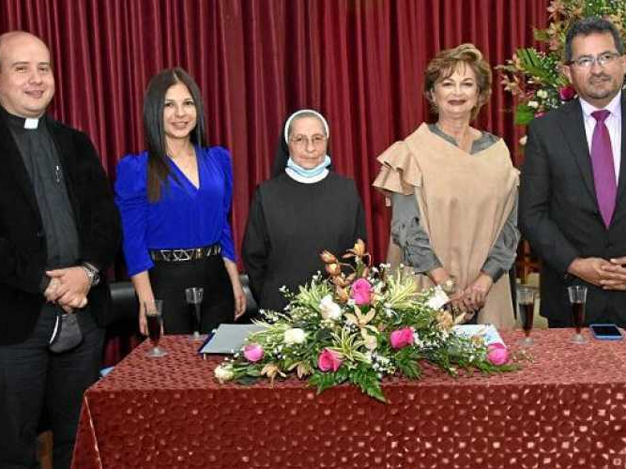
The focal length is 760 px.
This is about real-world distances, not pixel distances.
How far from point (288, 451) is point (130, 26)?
267cm

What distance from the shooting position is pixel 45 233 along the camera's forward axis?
260 centimetres

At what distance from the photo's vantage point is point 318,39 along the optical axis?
450 centimetres

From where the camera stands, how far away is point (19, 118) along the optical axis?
264 centimetres

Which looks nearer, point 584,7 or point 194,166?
point 194,166

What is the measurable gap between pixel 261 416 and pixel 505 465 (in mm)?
628

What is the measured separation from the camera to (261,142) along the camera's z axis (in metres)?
4.32

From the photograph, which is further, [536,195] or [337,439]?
[536,195]

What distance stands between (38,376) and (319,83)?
254cm

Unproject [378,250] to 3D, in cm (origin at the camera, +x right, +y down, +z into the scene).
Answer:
(42, 11, 485)

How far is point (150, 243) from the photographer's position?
2.93 metres

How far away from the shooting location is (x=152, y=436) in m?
1.95

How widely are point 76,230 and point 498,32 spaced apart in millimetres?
3425

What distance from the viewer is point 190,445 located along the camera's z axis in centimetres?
195

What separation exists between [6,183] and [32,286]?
36cm

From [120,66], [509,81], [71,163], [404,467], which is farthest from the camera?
[509,81]

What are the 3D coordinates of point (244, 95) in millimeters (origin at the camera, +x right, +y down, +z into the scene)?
(-385, -784, 4268)

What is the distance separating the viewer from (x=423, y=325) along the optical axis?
1.94 meters

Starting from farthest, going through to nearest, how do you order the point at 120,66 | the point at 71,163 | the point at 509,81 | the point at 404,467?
1. the point at 509,81
2. the point at 120,66
3. the point at 71,163
4. the point at 404,467

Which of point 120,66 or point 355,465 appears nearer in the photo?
point 355,465

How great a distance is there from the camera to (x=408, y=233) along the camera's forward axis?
2991 mm

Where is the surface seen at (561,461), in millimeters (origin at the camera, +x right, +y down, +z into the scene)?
(624, 568, 1892)

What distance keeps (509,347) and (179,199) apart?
1365 mm
